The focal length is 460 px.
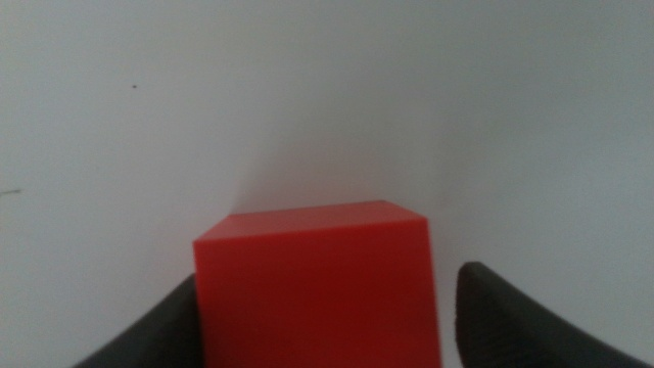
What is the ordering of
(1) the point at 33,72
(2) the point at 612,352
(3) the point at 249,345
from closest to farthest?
(2) the point at 612,352 < (3) the point at 249,345 < (1) the point at 33,72

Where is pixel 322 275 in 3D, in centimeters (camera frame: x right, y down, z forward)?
(-0.2, 2.0, 10.2)

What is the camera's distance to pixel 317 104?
0.159 metres

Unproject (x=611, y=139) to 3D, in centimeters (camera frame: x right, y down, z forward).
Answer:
(9.8, -1.6, 16.3)

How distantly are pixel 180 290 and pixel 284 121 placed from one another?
0.243 feet

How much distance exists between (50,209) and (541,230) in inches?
6.57

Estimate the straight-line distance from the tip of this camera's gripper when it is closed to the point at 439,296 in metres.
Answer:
0.055

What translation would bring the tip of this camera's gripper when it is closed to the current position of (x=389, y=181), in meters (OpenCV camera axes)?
(0.016, -0.030, 0.041)

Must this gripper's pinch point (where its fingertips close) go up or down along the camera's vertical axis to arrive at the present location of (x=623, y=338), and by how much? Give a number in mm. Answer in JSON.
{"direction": "down", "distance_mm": 25}

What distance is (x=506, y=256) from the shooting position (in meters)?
0.162

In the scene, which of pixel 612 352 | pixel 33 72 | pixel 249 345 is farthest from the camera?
pixel 33 72

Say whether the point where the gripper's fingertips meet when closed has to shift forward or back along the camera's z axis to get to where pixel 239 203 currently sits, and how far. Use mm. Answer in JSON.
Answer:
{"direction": "forward", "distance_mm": 39}

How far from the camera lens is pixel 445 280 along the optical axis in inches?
6.32

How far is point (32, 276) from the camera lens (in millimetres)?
154

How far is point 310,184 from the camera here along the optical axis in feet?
0.521

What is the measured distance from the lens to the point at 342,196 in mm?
159

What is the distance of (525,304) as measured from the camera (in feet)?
0.300

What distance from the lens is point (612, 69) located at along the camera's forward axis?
163 mm

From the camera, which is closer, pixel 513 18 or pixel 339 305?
pixel 339 305

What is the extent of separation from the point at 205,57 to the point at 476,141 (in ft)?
0.319

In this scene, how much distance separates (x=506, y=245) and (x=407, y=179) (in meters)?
0.042

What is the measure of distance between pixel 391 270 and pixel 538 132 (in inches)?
3.57

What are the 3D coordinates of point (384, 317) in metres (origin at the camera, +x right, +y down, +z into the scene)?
(0.012, 0.029, 0.103)

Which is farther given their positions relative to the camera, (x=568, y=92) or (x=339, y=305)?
(x=568, y=92)

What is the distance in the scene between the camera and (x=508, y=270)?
16.2cm

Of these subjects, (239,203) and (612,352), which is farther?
(239,203)
